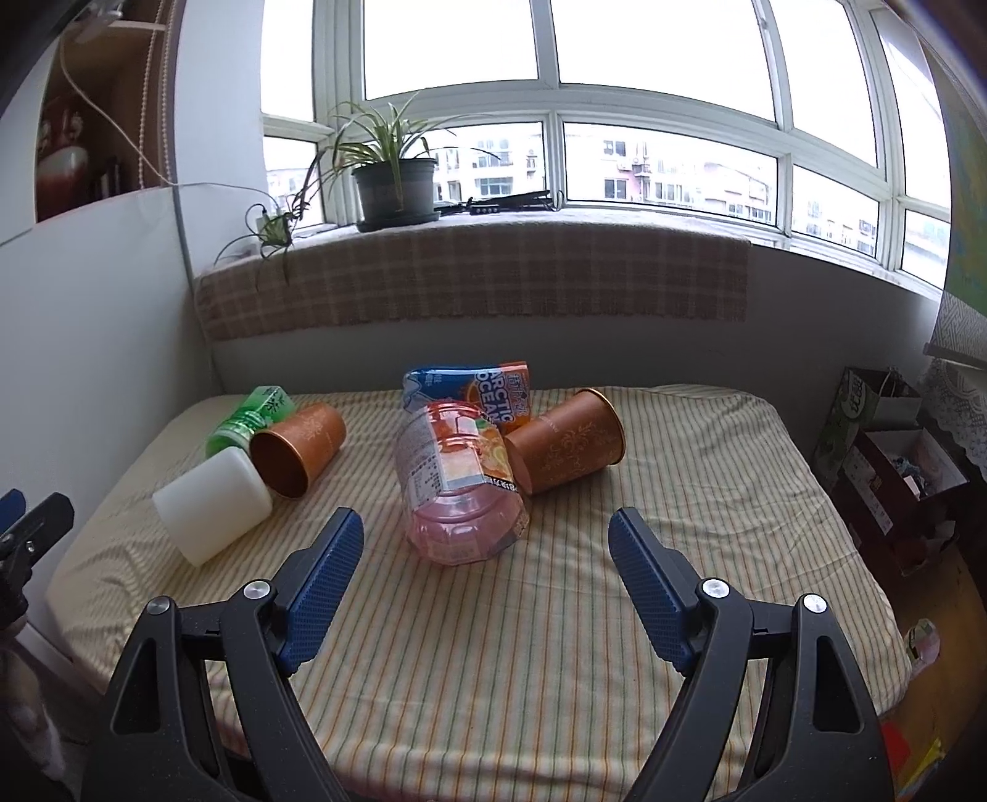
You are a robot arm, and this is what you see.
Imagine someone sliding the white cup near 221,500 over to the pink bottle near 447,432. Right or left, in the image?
Right.
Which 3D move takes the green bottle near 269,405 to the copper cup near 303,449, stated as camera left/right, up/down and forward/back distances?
Right: 8.2 cm, down: 3.8 cm and back: 7.5 cm.
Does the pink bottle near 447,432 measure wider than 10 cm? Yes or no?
No.
